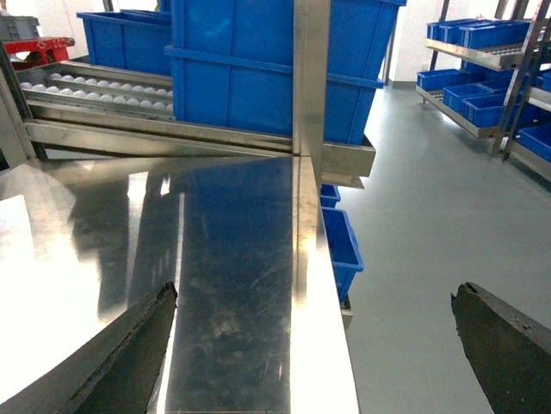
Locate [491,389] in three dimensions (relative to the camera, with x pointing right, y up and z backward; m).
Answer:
(0.053, -0.045, -0.087)

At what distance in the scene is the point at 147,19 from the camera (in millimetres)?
1208

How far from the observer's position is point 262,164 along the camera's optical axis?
0.715 metres

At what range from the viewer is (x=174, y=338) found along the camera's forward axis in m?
0.330

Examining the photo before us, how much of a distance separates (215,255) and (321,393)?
0.221 meters

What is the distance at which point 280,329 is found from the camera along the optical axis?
13.46 inches

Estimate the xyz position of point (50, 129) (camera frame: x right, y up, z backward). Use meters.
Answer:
(-0.488, 0.178, -0.722)

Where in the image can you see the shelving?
(482,61)

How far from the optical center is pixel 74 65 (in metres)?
1.105

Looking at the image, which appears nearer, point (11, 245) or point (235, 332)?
point (235, 332)

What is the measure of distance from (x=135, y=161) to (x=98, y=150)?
3.92 inches

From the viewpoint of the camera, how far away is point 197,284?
1.304ft

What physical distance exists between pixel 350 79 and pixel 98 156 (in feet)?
1.902

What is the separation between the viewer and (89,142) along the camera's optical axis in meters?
0.742

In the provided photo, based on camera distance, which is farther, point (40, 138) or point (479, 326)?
point (40, 138)

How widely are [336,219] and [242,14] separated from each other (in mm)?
816

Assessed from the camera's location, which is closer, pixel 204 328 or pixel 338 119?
pixel 204 328

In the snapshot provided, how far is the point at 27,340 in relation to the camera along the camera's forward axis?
32.7 cm
